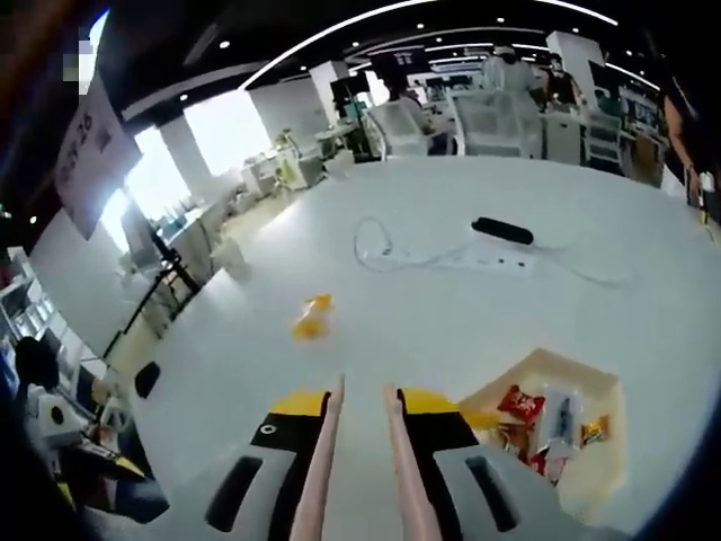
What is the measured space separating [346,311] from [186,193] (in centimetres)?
450.6

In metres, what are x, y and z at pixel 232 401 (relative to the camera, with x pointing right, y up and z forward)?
(-0.194, -0.180, 0.282)

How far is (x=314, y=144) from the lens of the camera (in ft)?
10.167

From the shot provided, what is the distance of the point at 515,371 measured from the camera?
18.8 cm

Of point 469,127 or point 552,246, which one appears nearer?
point 552,246

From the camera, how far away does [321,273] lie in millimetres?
444

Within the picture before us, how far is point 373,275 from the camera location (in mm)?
396

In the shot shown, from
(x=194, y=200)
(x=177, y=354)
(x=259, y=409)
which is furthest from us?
(x=194, y=200)

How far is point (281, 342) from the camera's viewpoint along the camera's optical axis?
0.345 m

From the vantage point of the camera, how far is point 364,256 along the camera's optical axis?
1.449 feet

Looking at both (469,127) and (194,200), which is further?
(194,200)

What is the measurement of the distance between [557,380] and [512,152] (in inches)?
57.54

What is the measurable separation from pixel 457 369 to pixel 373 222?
1.234 feet

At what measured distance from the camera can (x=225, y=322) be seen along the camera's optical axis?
42.4cm

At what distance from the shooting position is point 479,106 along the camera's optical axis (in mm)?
1006

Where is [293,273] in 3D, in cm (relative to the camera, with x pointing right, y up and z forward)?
(-14.3, 1.3, 47.3)

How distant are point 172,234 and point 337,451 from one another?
94.25 inches
